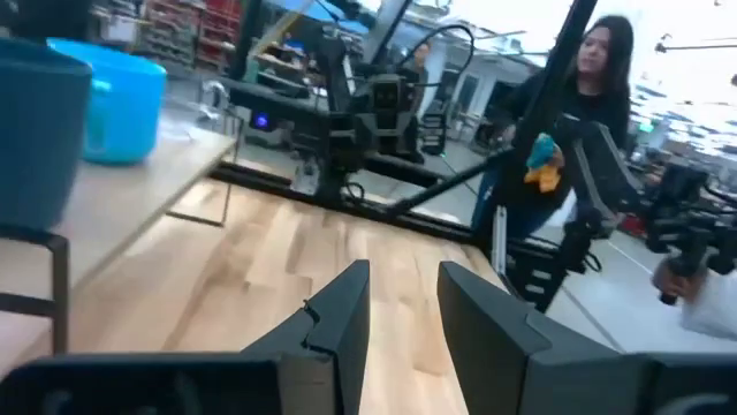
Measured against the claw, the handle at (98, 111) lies left.
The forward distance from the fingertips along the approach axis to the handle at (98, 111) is 0.25 m.
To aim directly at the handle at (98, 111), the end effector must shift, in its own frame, up.
